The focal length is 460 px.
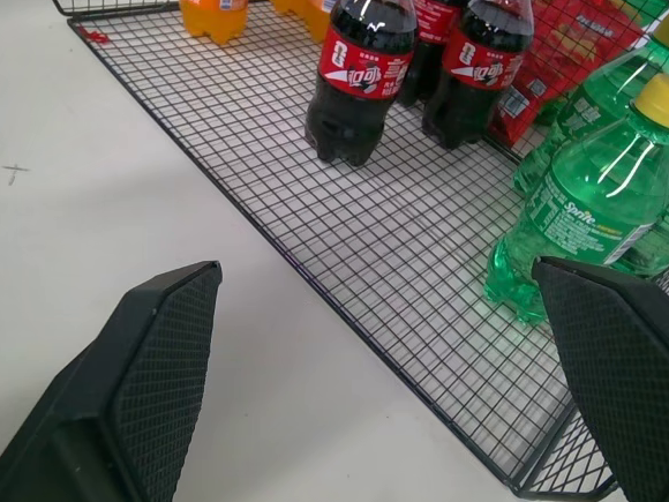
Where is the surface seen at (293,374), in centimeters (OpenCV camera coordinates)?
(-2.2, 6.6, 24.5)

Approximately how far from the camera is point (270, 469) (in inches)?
8.35

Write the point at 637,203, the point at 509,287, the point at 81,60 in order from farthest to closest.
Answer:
the point at 81,60 > the point at 509,287 > the point at 637,203

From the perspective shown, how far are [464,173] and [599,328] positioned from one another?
1.155 ft

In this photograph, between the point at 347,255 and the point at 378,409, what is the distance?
0.105m

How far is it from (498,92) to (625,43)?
14.3cm

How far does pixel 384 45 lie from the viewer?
0.972ft

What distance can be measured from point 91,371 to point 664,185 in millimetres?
273

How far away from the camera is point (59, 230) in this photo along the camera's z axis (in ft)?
0.850

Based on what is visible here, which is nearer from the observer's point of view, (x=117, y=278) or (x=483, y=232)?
(x=117, y=278)

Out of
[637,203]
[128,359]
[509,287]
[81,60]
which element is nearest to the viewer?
[128,359]

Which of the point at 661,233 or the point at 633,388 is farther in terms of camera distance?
the point at 661,233

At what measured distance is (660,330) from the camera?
6.6 cm

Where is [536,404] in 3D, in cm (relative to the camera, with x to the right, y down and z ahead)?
(12.2, 9.3, 27.6)

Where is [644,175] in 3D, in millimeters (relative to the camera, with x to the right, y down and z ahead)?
(155, -38, 228)

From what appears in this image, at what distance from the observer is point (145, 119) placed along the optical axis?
337mm

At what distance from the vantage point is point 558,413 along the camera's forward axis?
27.5 centimetres

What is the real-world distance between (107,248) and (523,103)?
38.6 cm

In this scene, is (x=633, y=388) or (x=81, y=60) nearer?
(x=633, y=388)

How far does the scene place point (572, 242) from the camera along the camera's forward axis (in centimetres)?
25.1

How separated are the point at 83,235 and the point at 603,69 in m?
0.372

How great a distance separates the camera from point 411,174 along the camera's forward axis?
390mm

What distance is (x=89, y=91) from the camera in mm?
340
